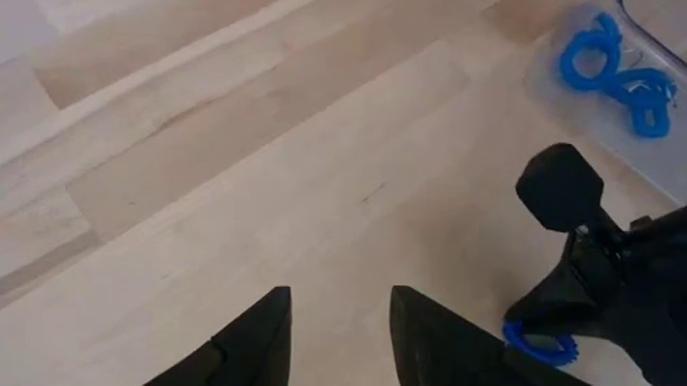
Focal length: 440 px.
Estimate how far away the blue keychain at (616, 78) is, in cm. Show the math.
Actual size ≈ 12.2 cm
Edge pixels: (574, 36), (669, 130)
Apparent size = √((669 − 574)² + (130 − 36)²) = 134 px
Distance = focal length × actual size / apparent size = 440 × 12.2 / 134 = 40.1 cm
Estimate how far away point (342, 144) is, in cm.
33.2
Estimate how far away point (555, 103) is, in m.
0.390
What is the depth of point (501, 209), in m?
0.353
